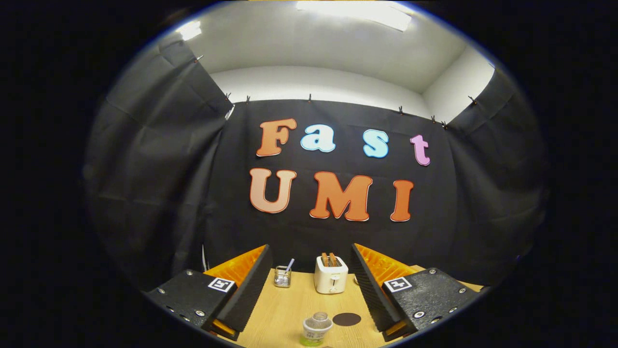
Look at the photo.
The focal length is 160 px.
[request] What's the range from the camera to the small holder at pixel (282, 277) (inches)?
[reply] 22.1 in.
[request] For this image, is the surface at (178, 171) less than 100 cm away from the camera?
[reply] yes
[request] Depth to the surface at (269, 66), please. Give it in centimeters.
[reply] Somewhere near 207.8 cm.
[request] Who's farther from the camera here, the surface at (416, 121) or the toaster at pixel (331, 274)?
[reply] The surface at (416, 121), by depth.
